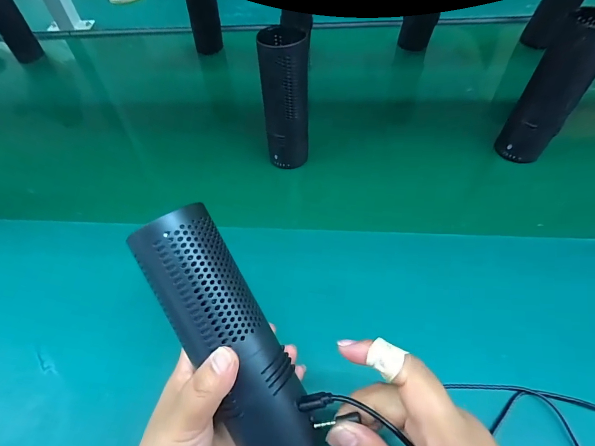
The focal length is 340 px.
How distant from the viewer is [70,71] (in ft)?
2.38

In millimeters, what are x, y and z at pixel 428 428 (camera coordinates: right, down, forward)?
(62, 100, 171)

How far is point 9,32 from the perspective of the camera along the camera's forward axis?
1.983ft

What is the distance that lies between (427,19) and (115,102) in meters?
0.71

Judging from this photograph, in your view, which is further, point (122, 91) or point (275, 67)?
point (122, 91)

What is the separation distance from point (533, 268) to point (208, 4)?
2.109ft

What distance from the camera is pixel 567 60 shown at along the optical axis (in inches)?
15.31

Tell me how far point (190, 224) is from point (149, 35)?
65.0cm

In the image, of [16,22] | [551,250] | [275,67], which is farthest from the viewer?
[16,22]

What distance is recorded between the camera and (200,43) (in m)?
0.64

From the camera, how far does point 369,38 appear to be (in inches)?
25.84

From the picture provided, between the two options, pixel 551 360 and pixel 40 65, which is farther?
pixel 40 65

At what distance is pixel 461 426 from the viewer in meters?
0.17

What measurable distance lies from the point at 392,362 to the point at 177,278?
12.7 cm

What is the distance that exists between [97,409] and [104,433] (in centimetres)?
2.0

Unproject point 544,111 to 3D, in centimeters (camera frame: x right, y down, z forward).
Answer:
(28.3, -13.0, 42.1)

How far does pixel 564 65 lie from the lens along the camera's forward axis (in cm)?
39.2

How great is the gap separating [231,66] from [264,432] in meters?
0.66

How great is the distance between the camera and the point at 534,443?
30.1 centimetres

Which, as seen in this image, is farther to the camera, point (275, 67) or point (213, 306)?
point (275, 67)

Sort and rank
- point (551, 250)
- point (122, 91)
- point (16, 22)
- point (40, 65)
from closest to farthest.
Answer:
point (551, 250) < point (16, 22) < point (40, 65) < point (122, 91)

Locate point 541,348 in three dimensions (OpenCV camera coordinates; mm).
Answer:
(258, 135, 388)

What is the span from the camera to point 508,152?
18.31 inches
